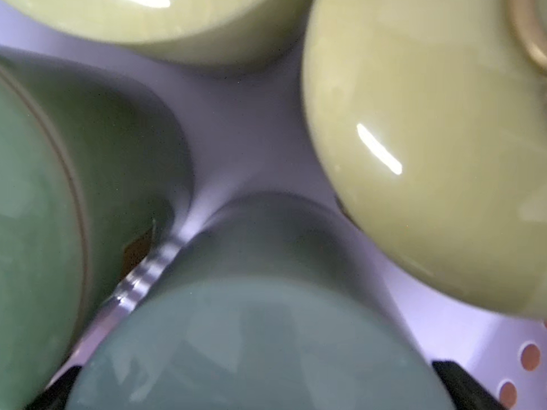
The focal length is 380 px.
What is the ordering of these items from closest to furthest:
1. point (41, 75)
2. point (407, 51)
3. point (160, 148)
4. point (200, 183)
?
point (407, 51) → point (41, 75) → point (160, 148) → point (200, 183)

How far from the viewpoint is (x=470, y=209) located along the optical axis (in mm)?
59

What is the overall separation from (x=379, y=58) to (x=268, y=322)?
0.139ft

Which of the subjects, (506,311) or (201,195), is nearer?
(506,311)

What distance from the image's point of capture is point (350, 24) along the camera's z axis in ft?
0.184

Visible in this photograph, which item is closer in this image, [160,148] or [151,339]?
[151,339]

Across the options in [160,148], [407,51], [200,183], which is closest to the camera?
[407,51]

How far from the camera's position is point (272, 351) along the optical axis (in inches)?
2.50

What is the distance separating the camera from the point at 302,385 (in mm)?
64

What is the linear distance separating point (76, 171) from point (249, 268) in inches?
1.50

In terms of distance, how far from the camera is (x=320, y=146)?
0.209 ft

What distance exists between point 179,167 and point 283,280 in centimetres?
7.8

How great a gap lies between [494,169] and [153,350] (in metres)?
0.060

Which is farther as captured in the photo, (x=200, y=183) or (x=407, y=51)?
(x=200, y=183)

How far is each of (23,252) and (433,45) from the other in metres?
0.076

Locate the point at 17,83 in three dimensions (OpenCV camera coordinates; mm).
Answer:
(-49, -22, 70)

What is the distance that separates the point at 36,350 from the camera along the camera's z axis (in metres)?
0.073

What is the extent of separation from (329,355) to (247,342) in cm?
1.3

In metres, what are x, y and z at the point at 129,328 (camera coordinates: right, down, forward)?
(-0.025, 0.020, 0.067)

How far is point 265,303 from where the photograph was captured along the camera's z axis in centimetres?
6.4

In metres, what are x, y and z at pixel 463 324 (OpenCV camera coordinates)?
(0.074, 0.043, 0.154)

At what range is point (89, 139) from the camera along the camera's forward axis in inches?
3.14

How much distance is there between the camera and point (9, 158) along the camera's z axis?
0.218 ft
